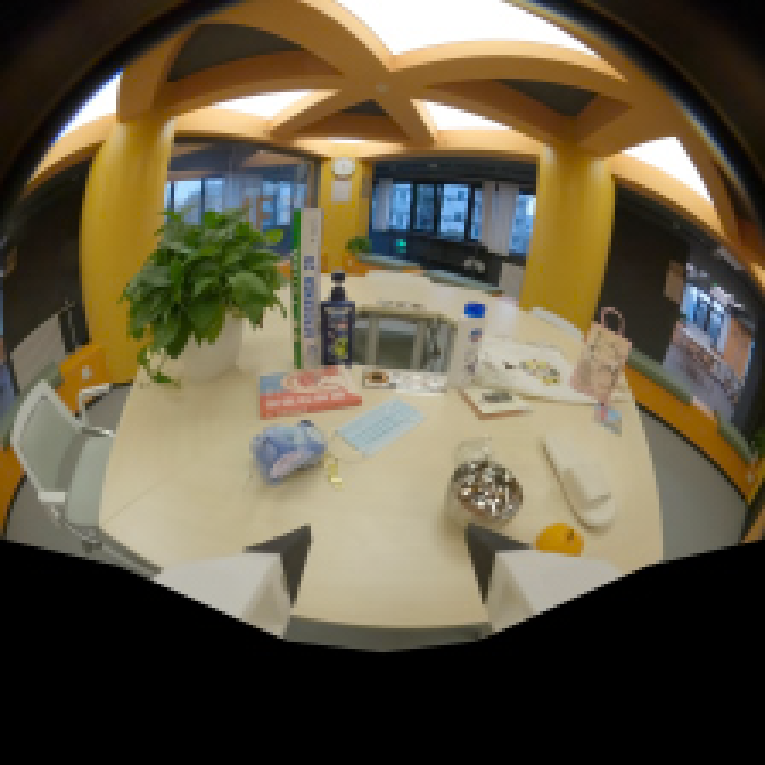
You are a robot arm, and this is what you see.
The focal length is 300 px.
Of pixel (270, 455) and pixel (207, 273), pixel (207, 273) is higher.
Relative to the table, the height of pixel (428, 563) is 0.000 metres.
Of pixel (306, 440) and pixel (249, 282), pixel (249, 282) is higher.
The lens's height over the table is 0.369 metres.
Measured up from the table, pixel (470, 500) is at 0.070 metres.
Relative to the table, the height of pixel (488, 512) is 0.071 metres.
